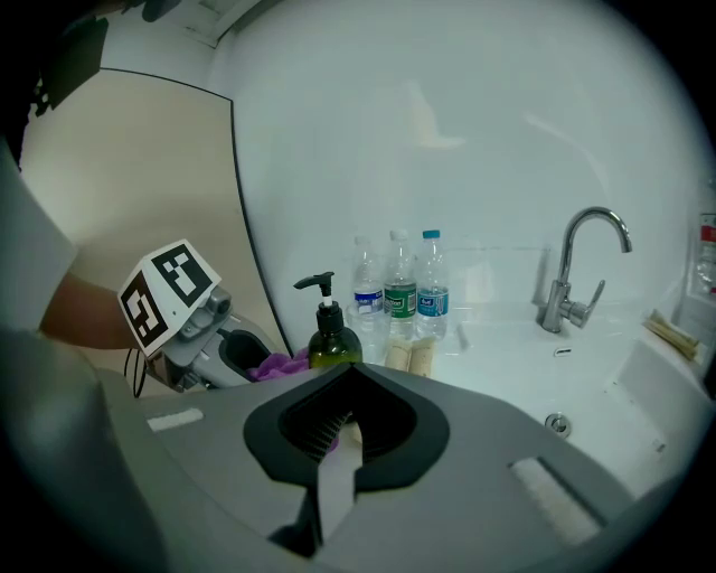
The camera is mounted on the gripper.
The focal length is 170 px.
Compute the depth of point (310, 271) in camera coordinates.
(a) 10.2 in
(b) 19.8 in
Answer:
b
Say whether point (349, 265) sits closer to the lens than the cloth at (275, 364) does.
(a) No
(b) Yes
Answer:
a
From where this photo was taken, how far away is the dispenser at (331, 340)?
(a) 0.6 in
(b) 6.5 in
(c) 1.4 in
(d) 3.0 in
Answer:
b
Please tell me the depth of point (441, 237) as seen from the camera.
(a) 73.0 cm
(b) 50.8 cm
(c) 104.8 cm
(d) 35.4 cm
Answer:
d
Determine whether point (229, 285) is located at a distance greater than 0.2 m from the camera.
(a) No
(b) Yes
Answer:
b
